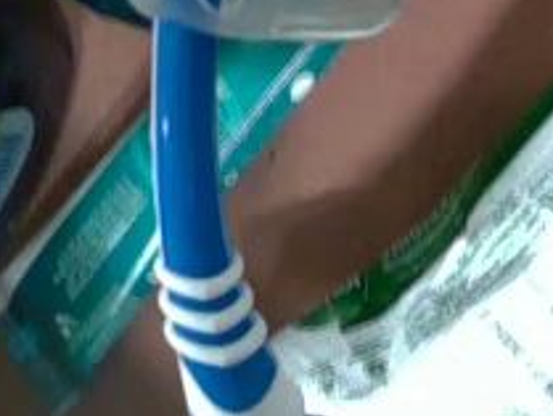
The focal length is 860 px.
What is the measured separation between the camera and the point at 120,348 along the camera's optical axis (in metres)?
0.191

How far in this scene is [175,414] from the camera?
190mm

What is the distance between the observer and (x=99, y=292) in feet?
0.598

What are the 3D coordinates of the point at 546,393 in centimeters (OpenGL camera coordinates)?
(4.3, -2.9, -14.2)

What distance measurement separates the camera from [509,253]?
144 mm

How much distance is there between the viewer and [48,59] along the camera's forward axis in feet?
0.605

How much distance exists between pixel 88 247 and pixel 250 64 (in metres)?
0.053

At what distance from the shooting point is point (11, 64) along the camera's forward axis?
0.561 feet

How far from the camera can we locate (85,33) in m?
0.187

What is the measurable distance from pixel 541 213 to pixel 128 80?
9.2cm

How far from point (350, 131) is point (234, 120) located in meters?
0.025

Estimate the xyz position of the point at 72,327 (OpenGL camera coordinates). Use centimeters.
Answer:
(-4.4, -2.6, -18.5)

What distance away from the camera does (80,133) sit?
0.619 ft

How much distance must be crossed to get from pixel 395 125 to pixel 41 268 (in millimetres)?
82

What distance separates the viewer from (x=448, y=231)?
0.154m

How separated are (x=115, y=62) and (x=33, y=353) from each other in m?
0.067

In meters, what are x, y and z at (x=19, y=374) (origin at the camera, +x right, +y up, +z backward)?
(-0.059, -0.038, -0.195)
